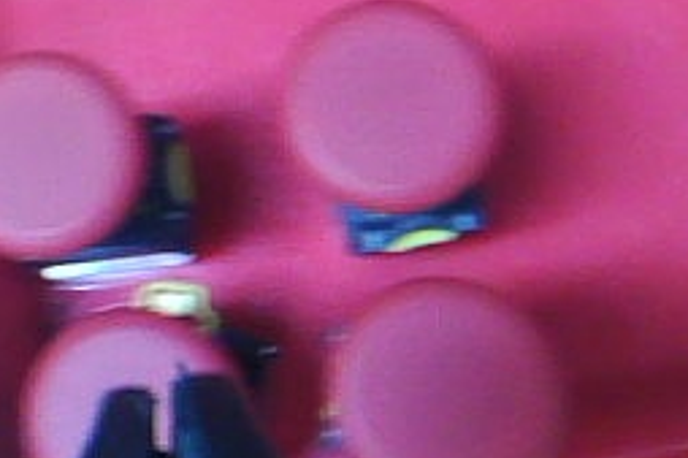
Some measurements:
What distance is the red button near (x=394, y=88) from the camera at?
23.0 cm
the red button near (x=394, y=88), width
3.6 cm
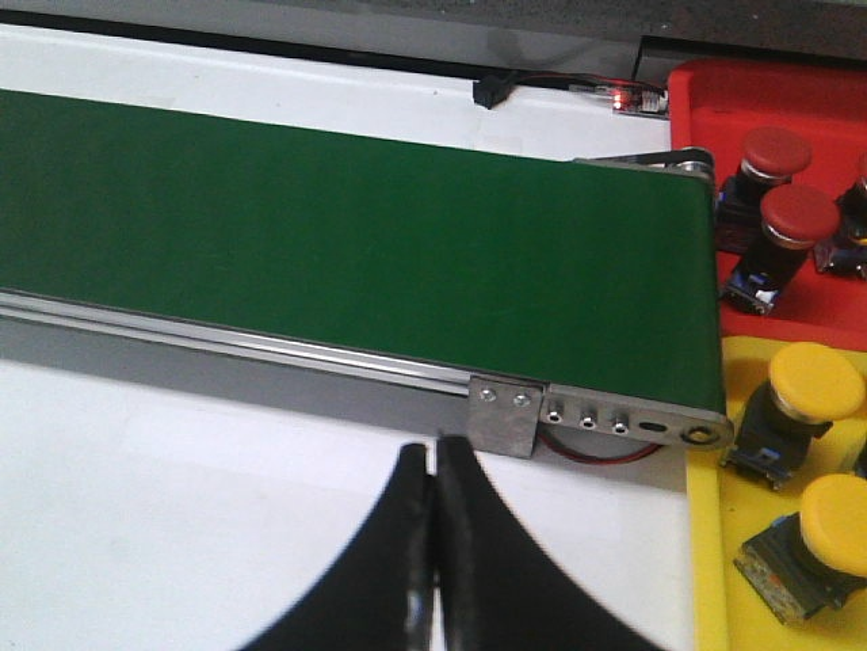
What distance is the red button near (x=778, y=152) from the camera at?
37.5 cm
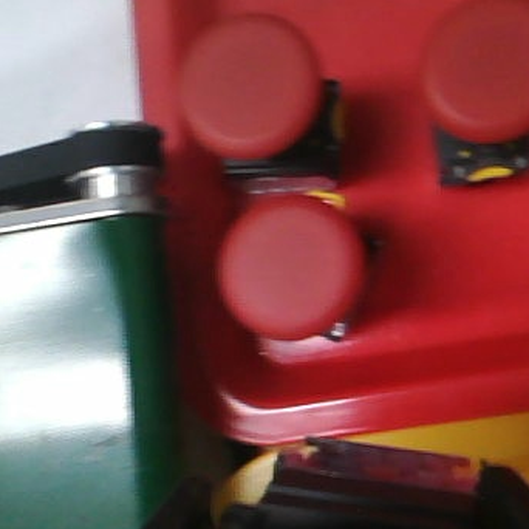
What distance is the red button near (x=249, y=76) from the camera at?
20.0 cm
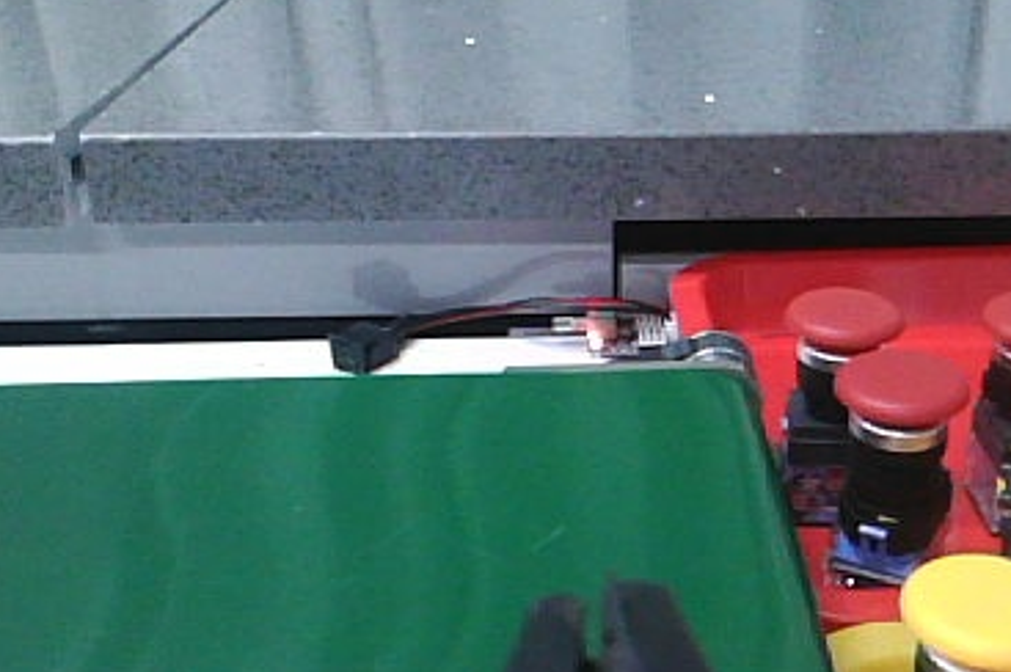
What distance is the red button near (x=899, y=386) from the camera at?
39.2 cm
